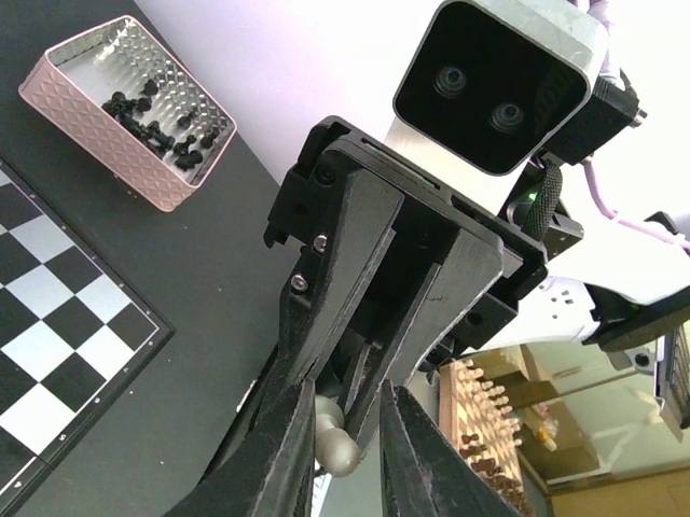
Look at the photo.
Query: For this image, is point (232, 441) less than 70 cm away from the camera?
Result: Yep
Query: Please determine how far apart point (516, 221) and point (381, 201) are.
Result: Roughly 141 mm.
